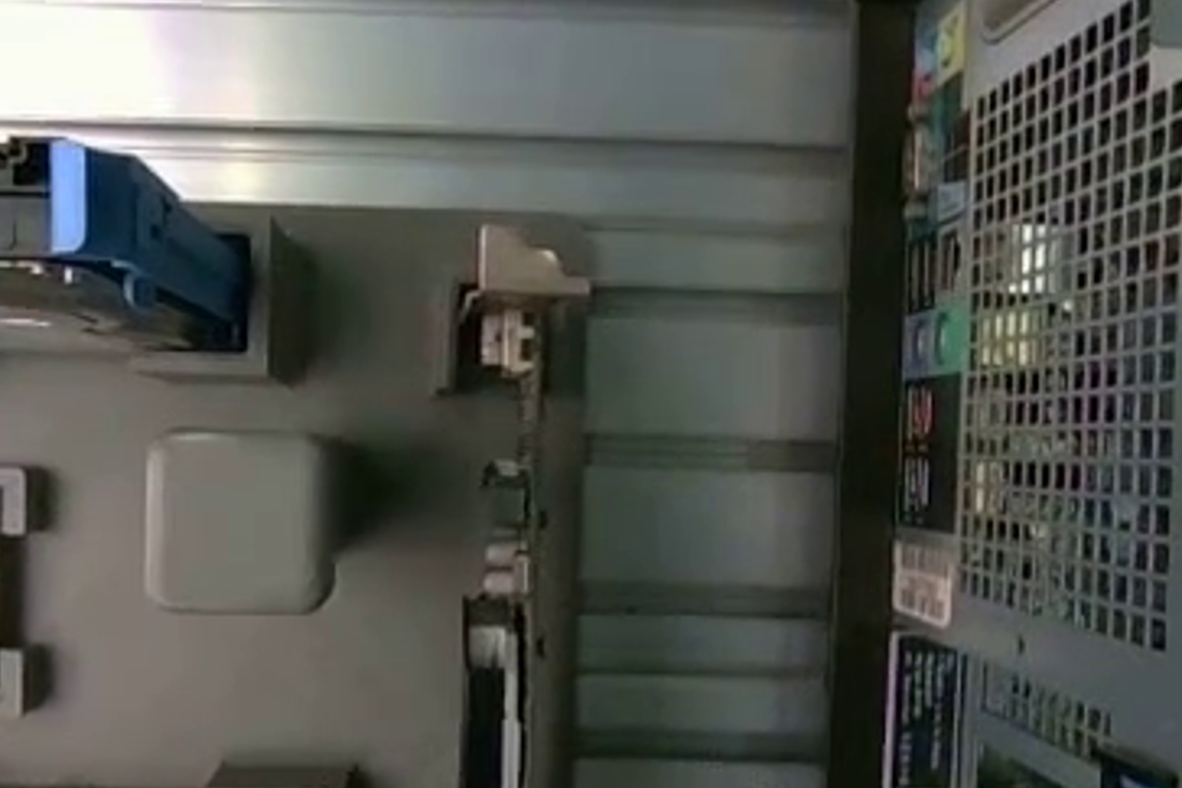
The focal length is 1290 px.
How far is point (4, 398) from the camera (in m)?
0.34
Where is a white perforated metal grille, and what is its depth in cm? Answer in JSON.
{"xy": [1082, 141], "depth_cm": 23.8}
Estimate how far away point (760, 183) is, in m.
0.34
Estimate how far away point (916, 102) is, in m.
0.32
